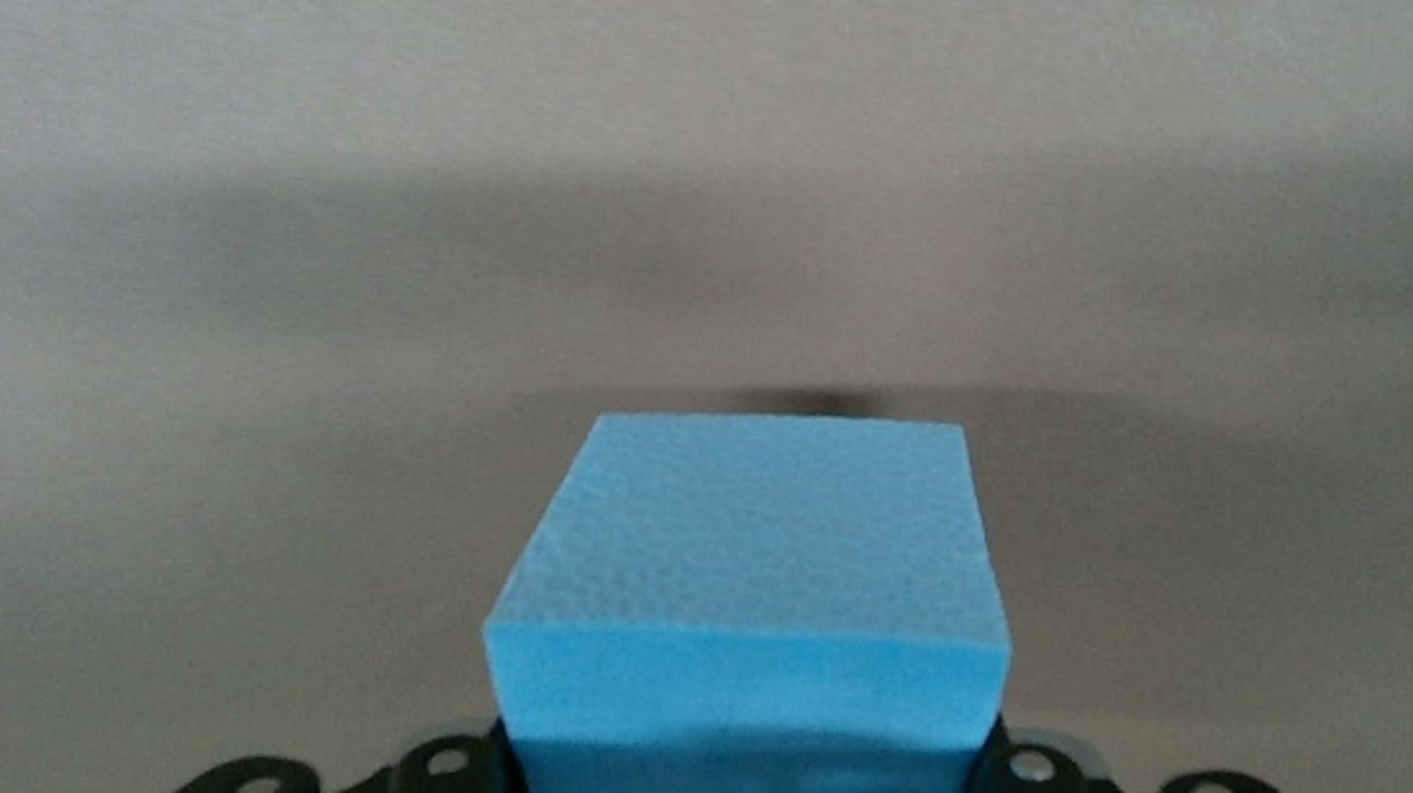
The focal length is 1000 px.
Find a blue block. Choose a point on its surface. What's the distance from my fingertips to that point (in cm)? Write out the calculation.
Where the fingertips would meet: at (766, 715), depth ≈ 16.4 cm
Blue block: at (750, 635), depth ≈ 11.5 cm
Forward = object depth − fingertip depth = 11.5 − 16.4 = -4.9 cm
Right of the fingertips ≈ 0.1 cm
Down from the fingertips ≈ -2.8 cm
Total distance = √(forward² + right² + down²) = √((-4.9)² + 0.1² + (-2.8)²) = 5.6 cm
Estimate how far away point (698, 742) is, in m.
0.119
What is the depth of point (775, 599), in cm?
12.0
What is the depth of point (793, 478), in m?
0.144
